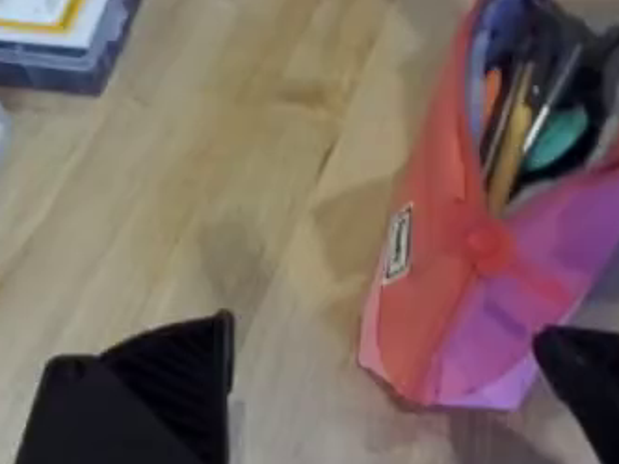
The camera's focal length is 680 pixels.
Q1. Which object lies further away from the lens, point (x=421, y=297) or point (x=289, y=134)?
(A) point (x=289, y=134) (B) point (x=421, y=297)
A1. (A) point (x=289, y=134)

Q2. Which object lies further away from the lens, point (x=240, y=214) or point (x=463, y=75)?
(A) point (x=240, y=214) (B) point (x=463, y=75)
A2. (A) point (x=240, y=214)

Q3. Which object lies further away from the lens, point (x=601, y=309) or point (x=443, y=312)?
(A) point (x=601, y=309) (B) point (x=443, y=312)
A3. (A) point (x=601, y=309)

